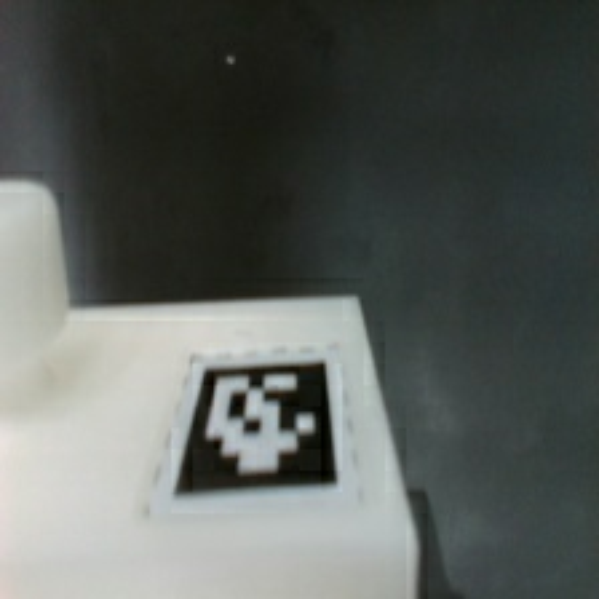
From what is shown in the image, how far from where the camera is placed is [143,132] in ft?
0.419

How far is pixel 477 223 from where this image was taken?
0.139 meters

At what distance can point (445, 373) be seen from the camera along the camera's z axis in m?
0.148

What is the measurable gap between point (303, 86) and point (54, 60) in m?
0.072

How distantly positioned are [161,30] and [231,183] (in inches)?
1.23

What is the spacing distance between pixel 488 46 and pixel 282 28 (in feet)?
0.205

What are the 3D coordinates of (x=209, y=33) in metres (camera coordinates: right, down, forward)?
(-0.027, -0.043, 0.124)

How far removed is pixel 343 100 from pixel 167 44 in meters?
0.053

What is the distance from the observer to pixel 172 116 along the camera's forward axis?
0.418 feet

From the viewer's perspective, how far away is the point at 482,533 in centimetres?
16.1

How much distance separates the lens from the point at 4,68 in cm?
12.2

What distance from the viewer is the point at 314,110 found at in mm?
129

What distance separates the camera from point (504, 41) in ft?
0.422

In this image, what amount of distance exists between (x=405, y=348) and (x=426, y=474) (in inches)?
1.18

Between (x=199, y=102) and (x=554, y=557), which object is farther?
(x=554, y=557)

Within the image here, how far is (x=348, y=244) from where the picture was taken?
5.42 inches

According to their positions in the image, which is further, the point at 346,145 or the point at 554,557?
the point at 554,557

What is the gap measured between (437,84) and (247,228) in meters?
0.064

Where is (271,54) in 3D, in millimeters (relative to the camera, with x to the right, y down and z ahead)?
(-10, -40, 126)

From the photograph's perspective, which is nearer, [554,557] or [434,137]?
[434,137]

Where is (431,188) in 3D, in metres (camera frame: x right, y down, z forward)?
(0.041, -0.019, 0.136)
